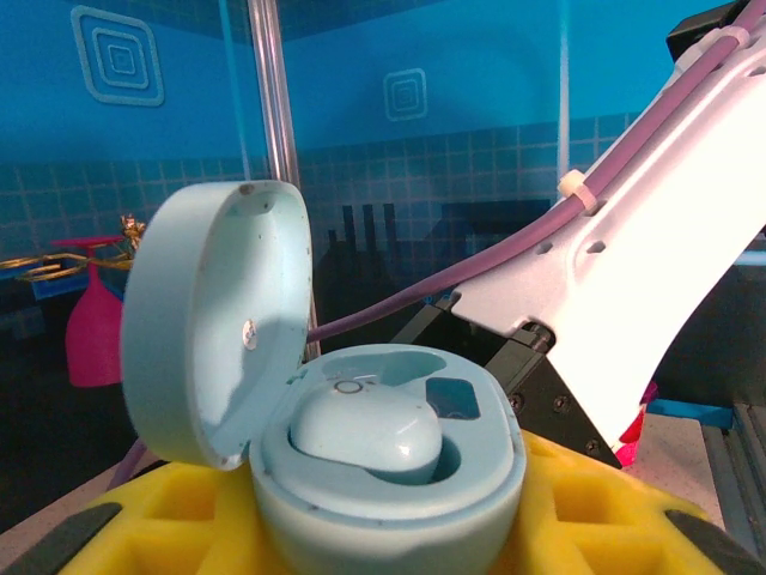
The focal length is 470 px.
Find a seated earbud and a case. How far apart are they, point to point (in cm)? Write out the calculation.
Seated earbud: at (360, 431), depth: about 5.9 cm
Case: at (394, 491), depth: about 5.4 cm
Gap across the image: about 0.7 cm
Depth gap = 5.9 - 5.4 = 0.5 cm
Straight-line distance = sqrt(gap across the image^2 + depth gap^2) = sqrt(0.7^2 + 0.5^2) = 0.9 cm
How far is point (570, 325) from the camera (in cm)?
14.0
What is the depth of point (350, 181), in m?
0.85
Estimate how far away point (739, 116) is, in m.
0.16
